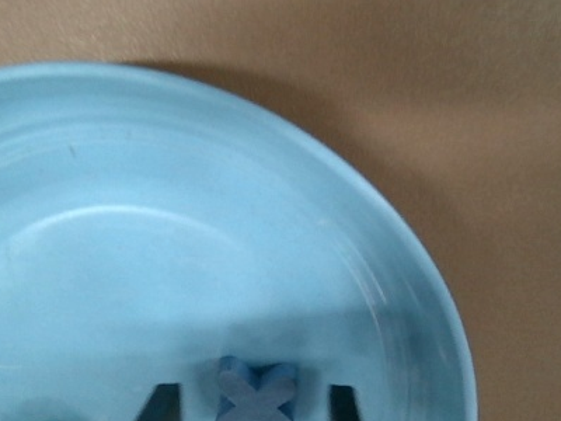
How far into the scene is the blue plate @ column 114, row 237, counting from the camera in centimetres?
15.9cm
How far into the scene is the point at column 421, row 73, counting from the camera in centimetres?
14.4cm
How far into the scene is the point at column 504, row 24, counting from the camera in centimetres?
13.9cm
